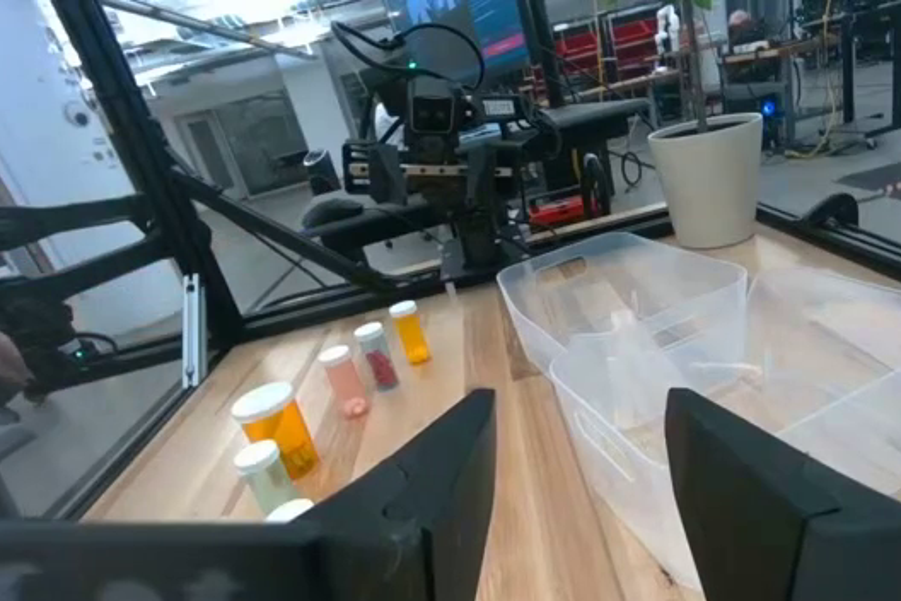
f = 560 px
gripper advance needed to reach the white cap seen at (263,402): 27 cm
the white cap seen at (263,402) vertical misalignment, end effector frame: 15 cm down
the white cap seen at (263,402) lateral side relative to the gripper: left
